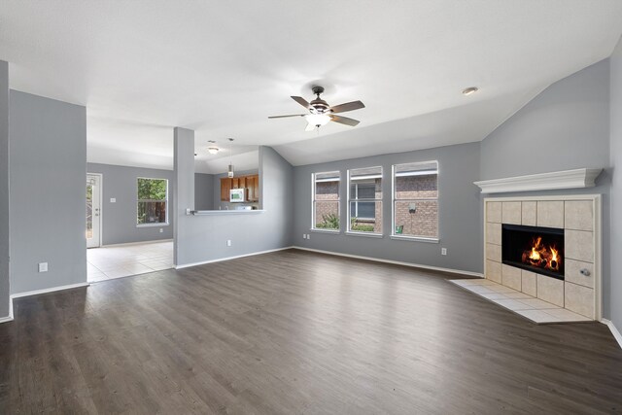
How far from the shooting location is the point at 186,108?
409 cm

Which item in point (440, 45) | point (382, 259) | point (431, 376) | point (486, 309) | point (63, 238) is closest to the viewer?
point (431, 376)

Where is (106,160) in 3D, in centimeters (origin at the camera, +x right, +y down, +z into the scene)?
(-574, -131, 739)

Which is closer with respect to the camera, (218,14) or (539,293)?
(218,14)

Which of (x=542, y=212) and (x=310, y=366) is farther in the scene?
(x=542, y=212)

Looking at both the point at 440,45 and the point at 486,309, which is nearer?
the point at 440,45

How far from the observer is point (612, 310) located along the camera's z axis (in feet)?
8.71

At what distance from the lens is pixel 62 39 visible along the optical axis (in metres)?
2.37

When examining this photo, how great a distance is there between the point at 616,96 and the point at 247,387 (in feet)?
13.7

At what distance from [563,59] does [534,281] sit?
2675mm

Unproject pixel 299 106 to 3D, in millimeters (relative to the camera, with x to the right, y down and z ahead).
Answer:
(-169, -1525, 3973)

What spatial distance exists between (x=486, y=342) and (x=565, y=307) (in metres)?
1.58

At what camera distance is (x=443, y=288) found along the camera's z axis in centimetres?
397

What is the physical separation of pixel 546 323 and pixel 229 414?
3215 mm

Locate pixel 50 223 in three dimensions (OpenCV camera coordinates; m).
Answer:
(-3.68, 0.22, 3.71)

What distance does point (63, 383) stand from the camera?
6.07 ft

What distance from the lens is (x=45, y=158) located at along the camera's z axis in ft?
12.1

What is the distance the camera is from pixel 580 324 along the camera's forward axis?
2.76m

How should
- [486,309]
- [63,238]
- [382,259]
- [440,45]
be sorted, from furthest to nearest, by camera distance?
[382,259], [63,238], [486,309], [440,45]

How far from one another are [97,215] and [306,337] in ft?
25.6

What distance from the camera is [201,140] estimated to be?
6.16 metres

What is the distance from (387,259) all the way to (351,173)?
7.34ft

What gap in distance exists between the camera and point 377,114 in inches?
171
